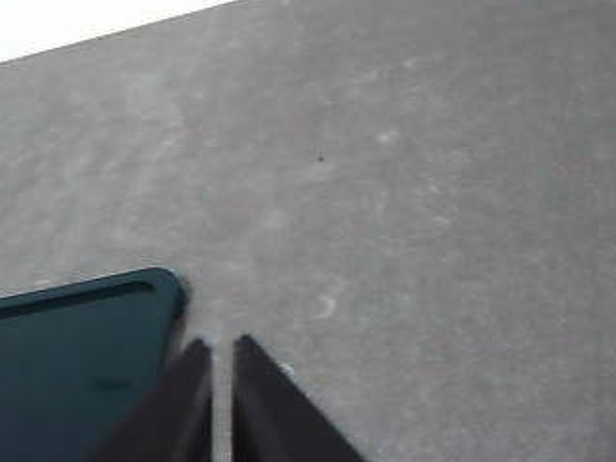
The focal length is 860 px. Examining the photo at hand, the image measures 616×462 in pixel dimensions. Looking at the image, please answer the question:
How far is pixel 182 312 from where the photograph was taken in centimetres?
42.3

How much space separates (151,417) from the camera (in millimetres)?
98

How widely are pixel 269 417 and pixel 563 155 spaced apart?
363mm

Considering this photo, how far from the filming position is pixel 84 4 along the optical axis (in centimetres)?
73.5

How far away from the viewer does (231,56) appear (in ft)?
2.095

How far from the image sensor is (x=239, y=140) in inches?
21.16

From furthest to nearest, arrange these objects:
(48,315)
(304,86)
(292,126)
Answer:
(304,86)
(292,126)
(48,315)

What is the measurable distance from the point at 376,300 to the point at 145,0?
17.46 inches

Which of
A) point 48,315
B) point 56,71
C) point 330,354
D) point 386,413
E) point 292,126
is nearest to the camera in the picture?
point 386,413

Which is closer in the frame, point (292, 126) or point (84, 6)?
point (292, 126)

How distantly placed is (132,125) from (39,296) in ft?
0.593

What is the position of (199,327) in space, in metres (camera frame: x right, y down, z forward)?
(-0.052, 0.046, 0.411)

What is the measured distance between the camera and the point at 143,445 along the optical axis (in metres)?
0.091

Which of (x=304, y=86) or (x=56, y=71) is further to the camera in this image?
(x=56, y=71)

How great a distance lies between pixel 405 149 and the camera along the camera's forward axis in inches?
18.77

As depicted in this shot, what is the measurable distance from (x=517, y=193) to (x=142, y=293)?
7.52 inches

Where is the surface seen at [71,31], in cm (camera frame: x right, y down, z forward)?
(-21.4, -18.1, 75.3)

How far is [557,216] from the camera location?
0.401m

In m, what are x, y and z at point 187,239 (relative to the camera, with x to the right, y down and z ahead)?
(-0.066, 0.005, 0.469)

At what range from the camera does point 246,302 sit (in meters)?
0.415

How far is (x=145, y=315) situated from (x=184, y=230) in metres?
0.071

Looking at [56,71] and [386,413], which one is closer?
[386,413]

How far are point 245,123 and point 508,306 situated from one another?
0.243m
